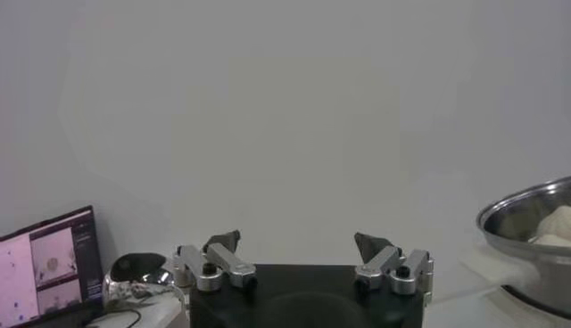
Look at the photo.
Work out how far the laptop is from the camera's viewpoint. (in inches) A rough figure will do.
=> 29 inches
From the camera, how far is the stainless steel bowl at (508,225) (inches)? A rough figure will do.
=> 18 inches
